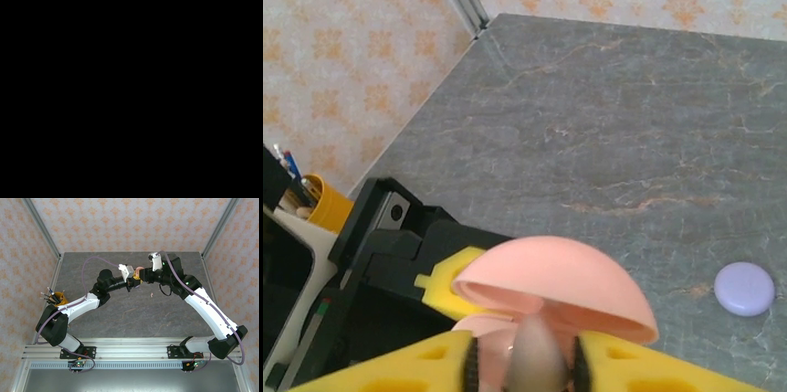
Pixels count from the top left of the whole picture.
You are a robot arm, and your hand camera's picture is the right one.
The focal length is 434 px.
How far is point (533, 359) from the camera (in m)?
0.09
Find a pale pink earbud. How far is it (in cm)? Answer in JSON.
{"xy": [533, 359], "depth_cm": 9.2}
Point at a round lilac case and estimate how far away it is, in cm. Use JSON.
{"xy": [746, 287], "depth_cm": 38.2}
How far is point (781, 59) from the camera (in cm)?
52.2
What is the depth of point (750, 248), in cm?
41.8
